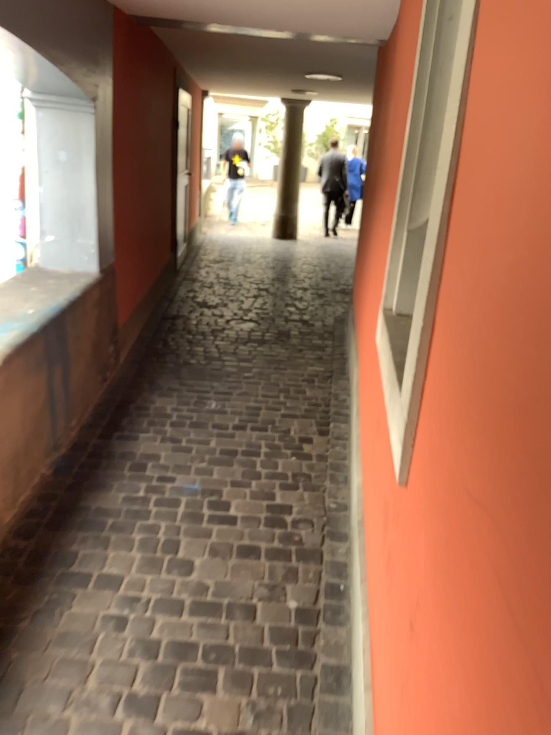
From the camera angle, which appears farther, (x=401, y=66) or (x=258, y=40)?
(x=258, y=40)

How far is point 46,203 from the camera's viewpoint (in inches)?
124

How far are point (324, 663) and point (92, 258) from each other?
96.0 inches

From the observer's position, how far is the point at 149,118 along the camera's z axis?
15.0ft

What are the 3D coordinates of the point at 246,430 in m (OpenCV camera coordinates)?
(-0.14, 0.36, 3.10)

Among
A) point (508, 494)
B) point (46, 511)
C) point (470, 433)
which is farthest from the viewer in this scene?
point (46, 511)

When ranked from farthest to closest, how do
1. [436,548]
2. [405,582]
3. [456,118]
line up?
[405,582], [456,118], [436,548]

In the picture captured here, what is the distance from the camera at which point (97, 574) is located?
1978 millimetres

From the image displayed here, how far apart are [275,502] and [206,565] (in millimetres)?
489

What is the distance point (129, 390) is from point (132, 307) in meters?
0.99

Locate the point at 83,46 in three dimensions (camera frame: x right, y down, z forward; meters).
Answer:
(-0.88, -1.44, 2.84)

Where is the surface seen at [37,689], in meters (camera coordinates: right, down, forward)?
(-0.60, 0.83, 1.55)

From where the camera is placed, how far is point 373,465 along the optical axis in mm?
1870

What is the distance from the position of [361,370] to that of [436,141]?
1.11m

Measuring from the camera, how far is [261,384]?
370cm

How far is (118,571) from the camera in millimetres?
2000

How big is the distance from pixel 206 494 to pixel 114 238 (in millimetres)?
1691

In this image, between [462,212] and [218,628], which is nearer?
[462,212]

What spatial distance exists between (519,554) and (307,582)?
1620 millimetres

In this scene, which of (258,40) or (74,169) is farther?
(258,40)

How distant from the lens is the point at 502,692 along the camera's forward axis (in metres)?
0.52

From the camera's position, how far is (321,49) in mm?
4527

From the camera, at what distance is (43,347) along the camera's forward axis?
2396 mm
